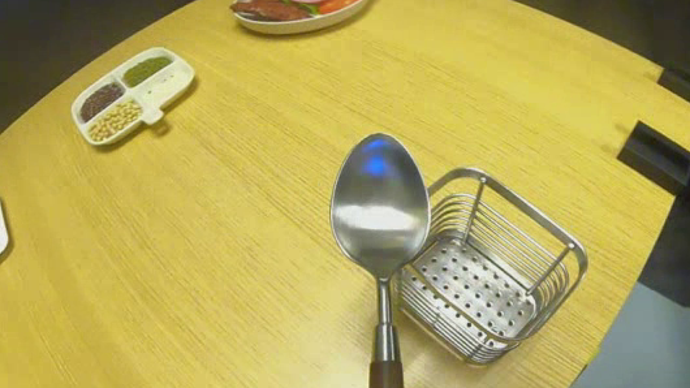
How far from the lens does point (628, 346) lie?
952 millimetres

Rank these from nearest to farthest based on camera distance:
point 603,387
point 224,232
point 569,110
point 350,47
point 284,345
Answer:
point 284,345 → point 224,232 → point 569,110 → point 350,47 → point 603,387

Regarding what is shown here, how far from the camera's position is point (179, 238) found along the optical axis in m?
0.358

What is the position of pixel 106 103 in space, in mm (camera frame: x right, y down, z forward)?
(-319, -144, 494)

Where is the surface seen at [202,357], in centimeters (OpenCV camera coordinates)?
(-11.0, 13.5, 28.4)

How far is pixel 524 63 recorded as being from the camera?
0.458m

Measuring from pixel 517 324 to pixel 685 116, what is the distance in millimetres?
376

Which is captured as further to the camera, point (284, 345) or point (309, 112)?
point (309, 112)

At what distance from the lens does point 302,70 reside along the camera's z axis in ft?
1.610

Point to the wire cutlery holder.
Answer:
(491,264)

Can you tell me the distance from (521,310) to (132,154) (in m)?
0.429

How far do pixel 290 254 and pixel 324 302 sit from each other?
0.180 feet

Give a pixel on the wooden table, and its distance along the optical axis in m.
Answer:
(227, 205), 0.373 m

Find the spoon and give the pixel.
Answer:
(380, 207)

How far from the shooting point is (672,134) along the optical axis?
1.191ft

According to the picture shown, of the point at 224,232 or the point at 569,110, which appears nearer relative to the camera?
the point at 224,232

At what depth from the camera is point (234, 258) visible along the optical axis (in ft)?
1.103

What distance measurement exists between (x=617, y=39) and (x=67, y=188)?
972 mm

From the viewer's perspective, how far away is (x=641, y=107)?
1.292 feet

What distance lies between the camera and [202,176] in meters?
0.401
